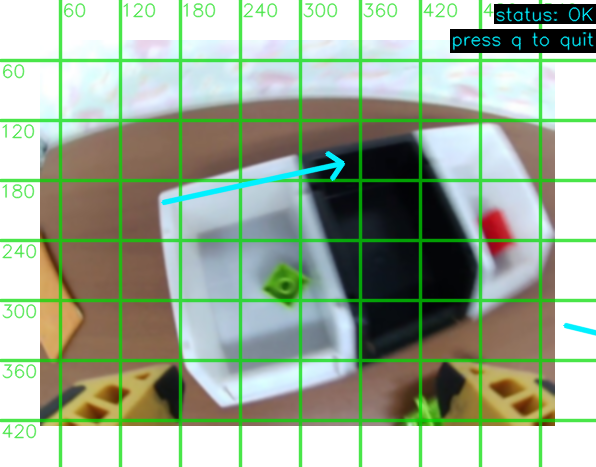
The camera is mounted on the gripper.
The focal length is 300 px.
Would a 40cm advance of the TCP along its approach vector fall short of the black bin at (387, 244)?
No

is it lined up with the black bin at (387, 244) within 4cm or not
No

